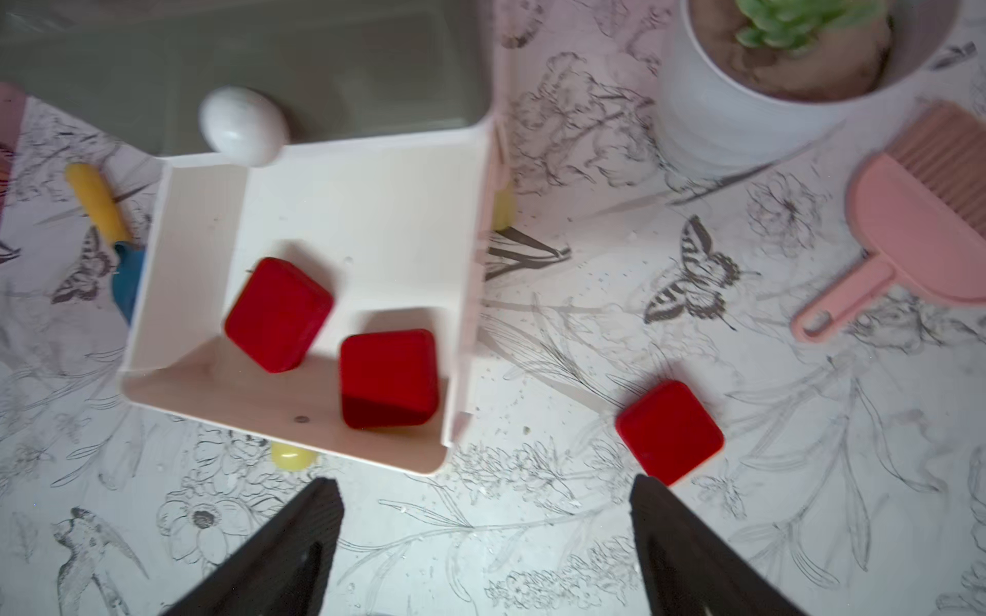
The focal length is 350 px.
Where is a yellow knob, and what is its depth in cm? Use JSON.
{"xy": [292, 458], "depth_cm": 20.2}
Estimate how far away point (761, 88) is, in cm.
19.8
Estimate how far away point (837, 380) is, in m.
0.255
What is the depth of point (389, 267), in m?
0.234
